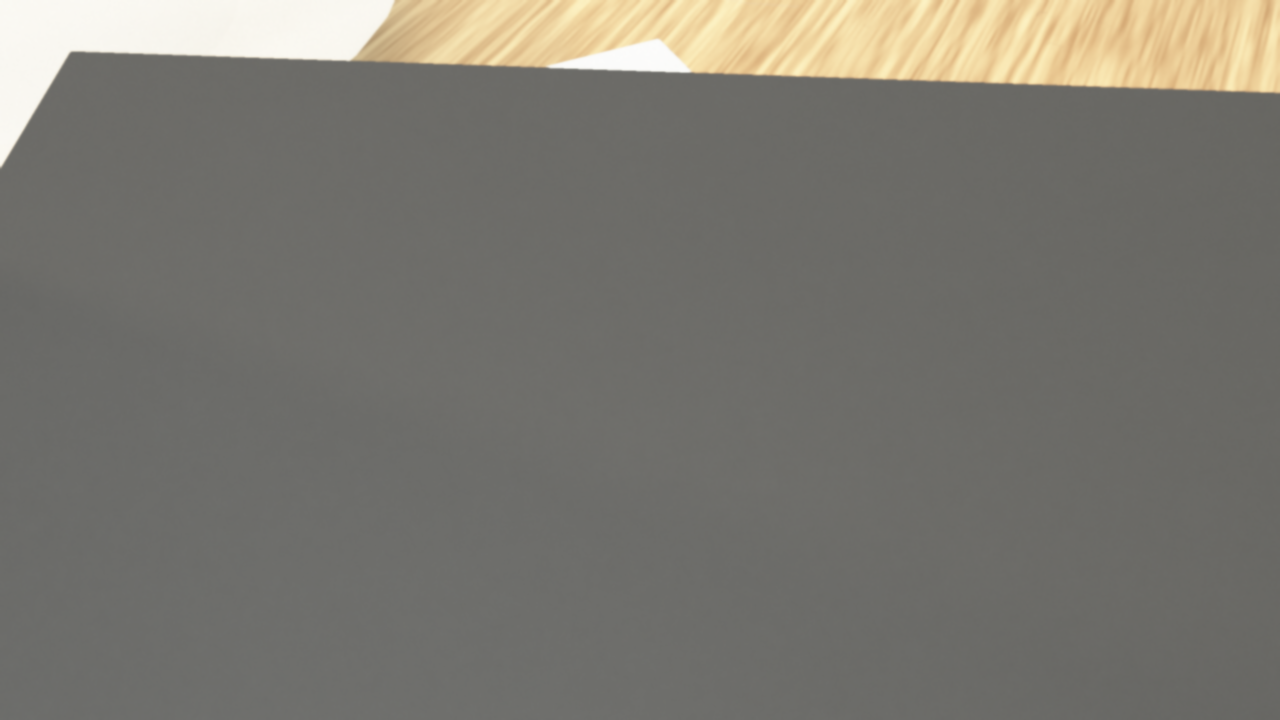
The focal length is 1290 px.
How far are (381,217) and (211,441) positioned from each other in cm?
3.8

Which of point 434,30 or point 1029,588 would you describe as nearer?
point 1029,588

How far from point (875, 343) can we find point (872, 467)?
0.71 inches

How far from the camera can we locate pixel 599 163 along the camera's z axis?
6.38 inches

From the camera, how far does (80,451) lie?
12.5 cm

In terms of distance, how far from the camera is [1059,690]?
4.35 inches

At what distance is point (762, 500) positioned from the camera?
124 mm

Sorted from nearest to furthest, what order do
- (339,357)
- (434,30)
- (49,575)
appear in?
(49,575) → (339,357) → (434,30)

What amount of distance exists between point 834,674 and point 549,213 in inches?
2.68

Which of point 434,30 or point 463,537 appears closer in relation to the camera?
point 463,537

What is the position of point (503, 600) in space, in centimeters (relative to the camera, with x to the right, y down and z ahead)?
(-1.2, 2.1, 11.5)

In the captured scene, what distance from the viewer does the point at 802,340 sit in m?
0.140

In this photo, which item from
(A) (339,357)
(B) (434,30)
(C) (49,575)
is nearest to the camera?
(C) (49,575)

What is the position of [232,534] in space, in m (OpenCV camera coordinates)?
(-0.038, 0.016, 0.119)

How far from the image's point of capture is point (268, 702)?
0.351 feet

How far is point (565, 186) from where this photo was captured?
15.8cm

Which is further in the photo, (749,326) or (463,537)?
(749,326)

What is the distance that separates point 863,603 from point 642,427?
0.029 meters

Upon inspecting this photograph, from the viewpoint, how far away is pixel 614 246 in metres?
0.151

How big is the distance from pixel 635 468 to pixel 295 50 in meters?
0.221

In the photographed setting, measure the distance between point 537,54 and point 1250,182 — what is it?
21.3 cm

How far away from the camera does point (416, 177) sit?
15.9 cm

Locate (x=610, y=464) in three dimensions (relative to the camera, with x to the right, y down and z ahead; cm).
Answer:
(-0.3, 1.0, 12.7)
